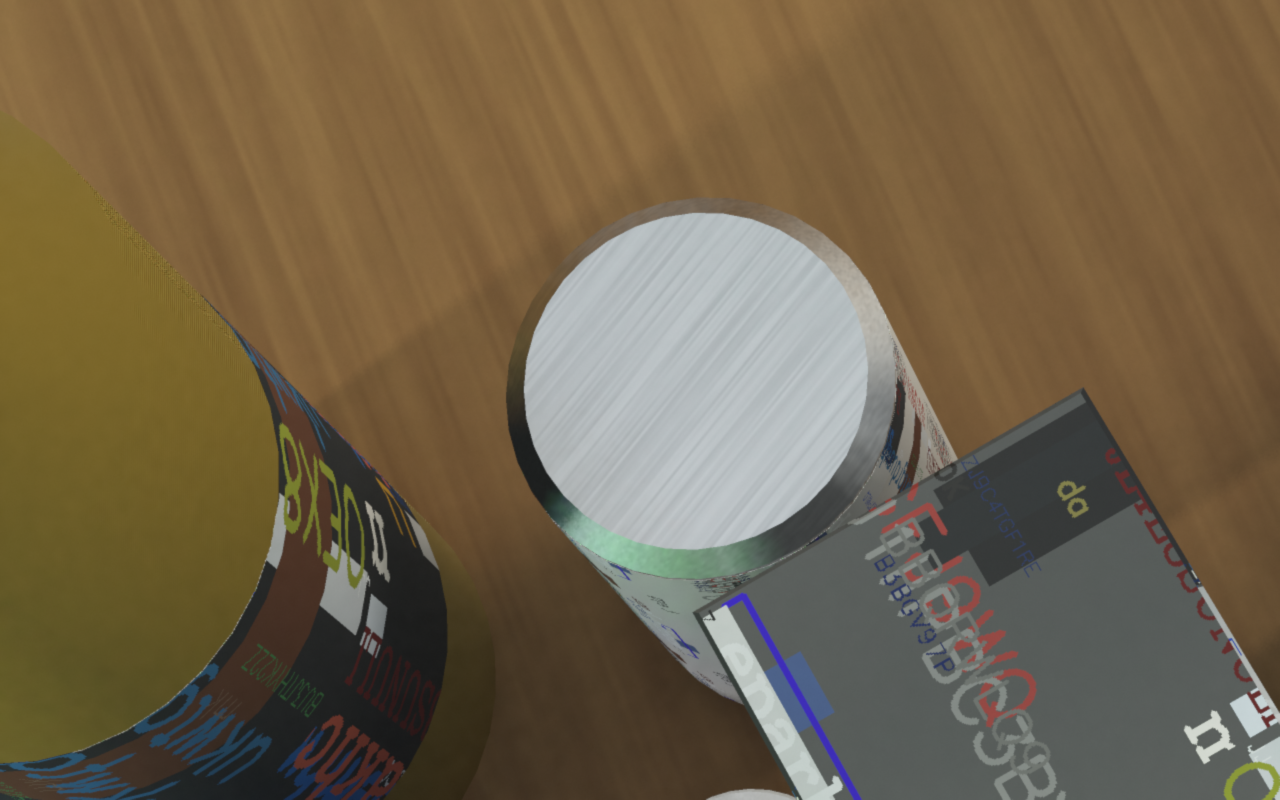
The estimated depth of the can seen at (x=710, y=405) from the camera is 738mm.
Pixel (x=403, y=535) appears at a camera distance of 801mm.
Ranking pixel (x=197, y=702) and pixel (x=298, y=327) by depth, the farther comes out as pixel (x=298, y=327).
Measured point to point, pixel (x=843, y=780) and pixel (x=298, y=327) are 293mm apart.
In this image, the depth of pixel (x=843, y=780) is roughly 620mm.
